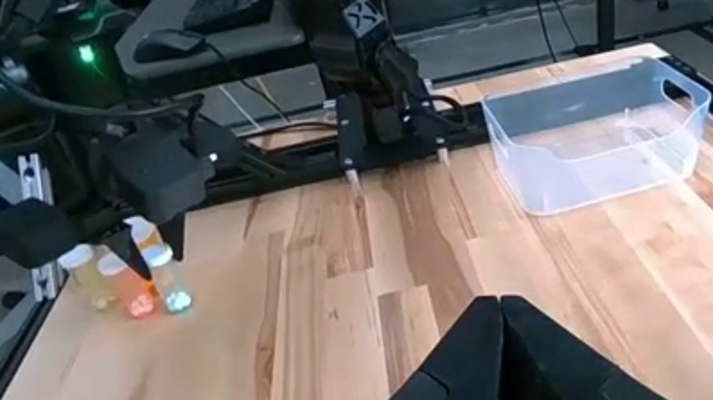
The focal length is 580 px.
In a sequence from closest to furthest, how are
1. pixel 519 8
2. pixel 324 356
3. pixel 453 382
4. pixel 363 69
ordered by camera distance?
pixel 453 382, pixel 324 356, pixel 363 69, pixel 519 8

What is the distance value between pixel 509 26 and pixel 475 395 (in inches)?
145.32

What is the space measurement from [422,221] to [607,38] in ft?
7.996

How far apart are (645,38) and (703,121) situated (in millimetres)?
2834

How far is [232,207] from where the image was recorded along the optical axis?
27.04 inches

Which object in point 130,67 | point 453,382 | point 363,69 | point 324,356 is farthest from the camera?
point 130,67

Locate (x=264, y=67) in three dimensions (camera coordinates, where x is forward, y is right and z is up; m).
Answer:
(1.015, -0.148, 0.222)

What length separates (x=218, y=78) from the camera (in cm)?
101.1

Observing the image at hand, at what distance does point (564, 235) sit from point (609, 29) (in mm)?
2443

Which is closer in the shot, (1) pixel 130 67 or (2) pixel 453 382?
(2) pixel 453 382

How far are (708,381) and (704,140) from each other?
31.8 cm

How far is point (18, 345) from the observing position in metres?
0.570

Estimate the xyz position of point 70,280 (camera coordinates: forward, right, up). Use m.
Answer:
(0.638, -0.286, -0.083)

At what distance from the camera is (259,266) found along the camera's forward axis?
0.578 metres

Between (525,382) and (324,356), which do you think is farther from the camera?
(324,356)

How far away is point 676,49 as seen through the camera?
272.5 cm

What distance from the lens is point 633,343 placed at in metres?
0.385

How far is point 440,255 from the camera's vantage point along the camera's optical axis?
1.709 ft

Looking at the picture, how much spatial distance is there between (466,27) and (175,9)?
267.4 centimetres

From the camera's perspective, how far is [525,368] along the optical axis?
2.98 inches

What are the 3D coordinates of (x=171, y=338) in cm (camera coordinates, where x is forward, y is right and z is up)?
(52.2, -15.5, -11.9)

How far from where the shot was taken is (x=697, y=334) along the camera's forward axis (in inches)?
14.78

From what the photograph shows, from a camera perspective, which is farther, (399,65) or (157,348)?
(399,65)
